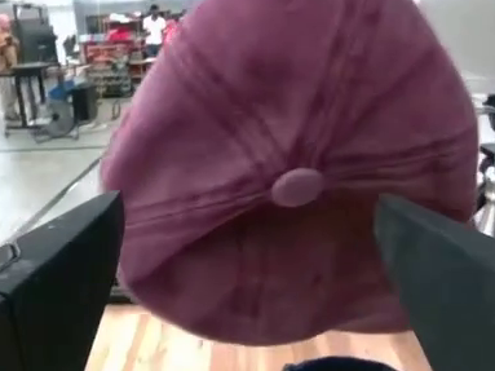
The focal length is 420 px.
In the plane at right angles to the fingers, the tool must move to align with the cap by 0.5 inches right and 1.0 inches up.
The fingertips would draw level with the cap after a forward move of 0.5 inches.
